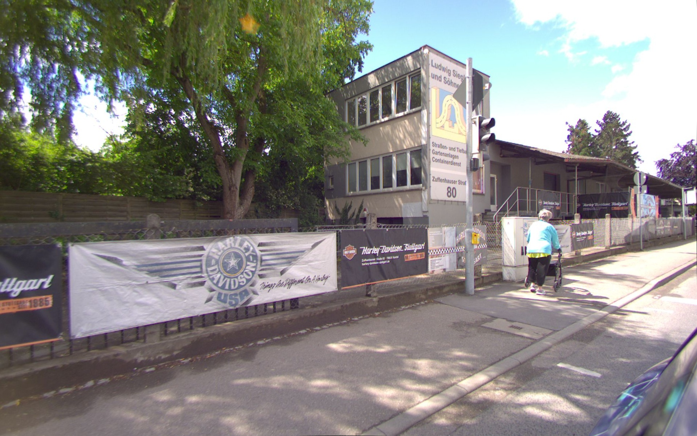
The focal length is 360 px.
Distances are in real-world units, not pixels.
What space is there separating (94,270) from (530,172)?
2204 cm

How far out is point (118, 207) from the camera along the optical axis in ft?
37.1

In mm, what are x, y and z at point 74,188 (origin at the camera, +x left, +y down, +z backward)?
(8216, -762, -11009)

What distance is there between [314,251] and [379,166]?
12.9 m

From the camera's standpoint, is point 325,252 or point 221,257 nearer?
point 221,257

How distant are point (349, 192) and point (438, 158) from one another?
17.6 ft

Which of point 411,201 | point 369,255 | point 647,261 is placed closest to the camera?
point 369,255

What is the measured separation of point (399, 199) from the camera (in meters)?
16.2

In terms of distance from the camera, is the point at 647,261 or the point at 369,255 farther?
the point at 647,261

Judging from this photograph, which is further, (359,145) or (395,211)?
(359,145)

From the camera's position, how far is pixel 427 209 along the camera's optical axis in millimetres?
14921

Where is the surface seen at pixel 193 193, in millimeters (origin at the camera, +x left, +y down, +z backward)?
(5677, -753, -13603)

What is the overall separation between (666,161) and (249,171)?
309 ft

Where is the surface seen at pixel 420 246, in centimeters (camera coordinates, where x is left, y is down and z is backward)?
(-133, 55, -622)

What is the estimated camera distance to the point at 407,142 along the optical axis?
1583 cm

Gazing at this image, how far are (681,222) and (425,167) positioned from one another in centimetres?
1890

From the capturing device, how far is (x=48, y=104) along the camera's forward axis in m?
8.24

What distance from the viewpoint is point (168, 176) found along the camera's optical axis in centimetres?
1184

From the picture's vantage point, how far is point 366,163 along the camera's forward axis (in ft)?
59.5

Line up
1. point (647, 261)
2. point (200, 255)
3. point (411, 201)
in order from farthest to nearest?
point (411, 201), point (647, 261), point (200, 255)

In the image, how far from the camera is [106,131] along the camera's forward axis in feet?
43.6

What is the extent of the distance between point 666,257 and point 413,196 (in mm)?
8805

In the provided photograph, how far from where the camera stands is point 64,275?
10.2 feet
